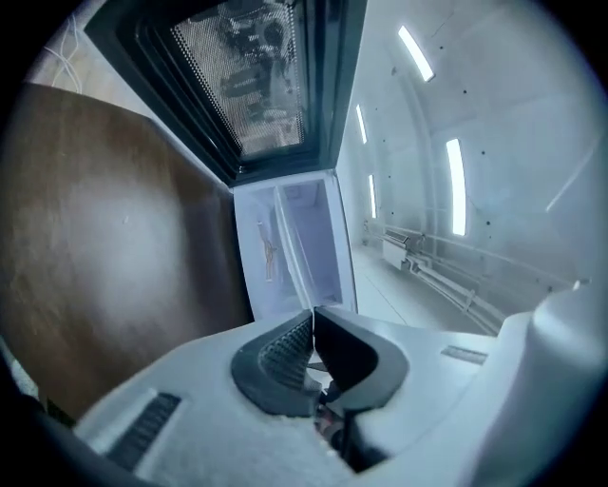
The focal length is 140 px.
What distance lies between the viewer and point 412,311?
2.106 meters

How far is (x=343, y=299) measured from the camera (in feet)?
0.968

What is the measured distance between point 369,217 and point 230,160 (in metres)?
5.541

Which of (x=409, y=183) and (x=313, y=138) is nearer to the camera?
(x=313, y=138)

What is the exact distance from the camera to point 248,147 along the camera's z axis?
0.212 metres

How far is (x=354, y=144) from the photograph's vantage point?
4623mm

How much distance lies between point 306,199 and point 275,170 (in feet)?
0.737

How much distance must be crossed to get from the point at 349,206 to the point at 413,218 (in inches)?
101.14

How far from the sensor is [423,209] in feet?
8.748

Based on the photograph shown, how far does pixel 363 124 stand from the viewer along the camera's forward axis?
3.356m

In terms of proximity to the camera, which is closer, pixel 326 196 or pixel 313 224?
pixel 326 196

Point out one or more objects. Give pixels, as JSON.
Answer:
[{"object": "door", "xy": [256, 76]}]

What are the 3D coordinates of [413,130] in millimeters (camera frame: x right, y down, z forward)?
(2291, -2362, 2216)

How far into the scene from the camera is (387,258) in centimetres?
364.7

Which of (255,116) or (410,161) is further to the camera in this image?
(410,161)

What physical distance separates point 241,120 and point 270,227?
0.345m

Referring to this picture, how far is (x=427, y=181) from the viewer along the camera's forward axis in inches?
91.84

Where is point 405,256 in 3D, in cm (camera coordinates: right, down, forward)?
(216.2, 36.0, 281.3)
